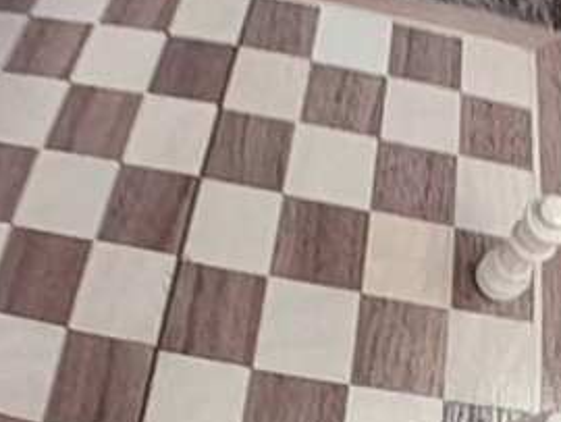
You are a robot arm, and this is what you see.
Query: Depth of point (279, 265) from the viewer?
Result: approx. 22.7 cm
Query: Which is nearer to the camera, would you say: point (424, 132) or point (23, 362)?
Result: point (23, 362)
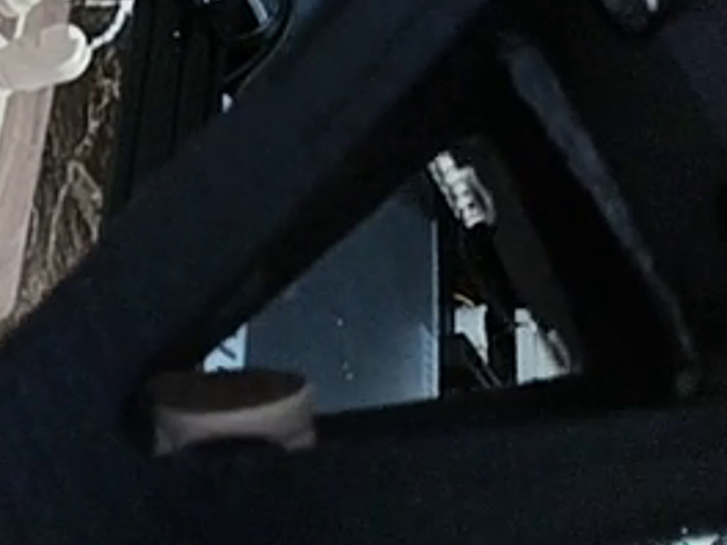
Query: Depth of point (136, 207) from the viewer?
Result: approx. 7.0 cm
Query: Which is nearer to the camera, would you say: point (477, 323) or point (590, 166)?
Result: point (590, 166)
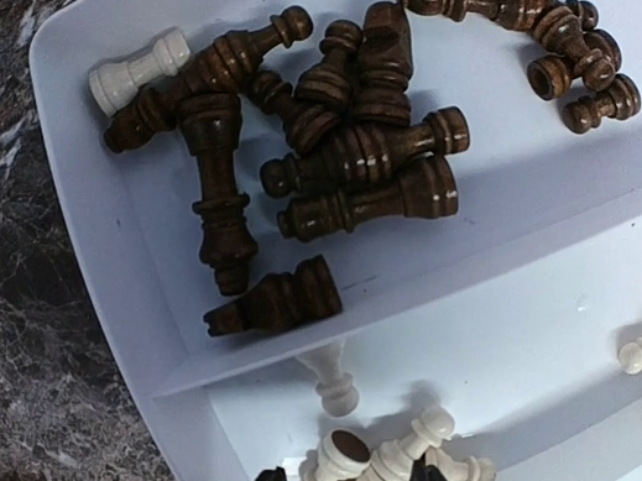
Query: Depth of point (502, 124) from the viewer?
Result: approx. 12.1 cm
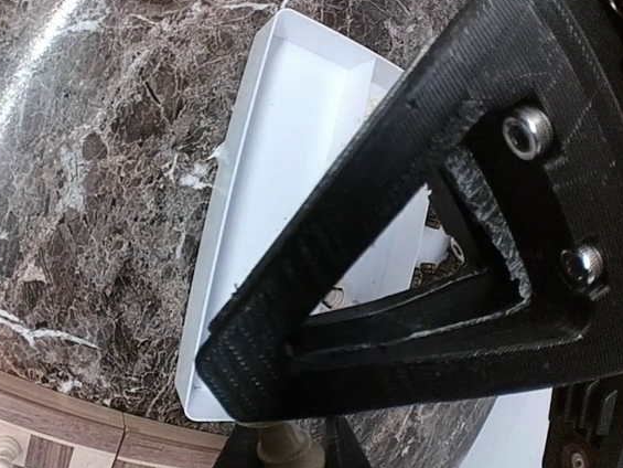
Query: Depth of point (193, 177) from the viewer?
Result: approx. 22.9 cm
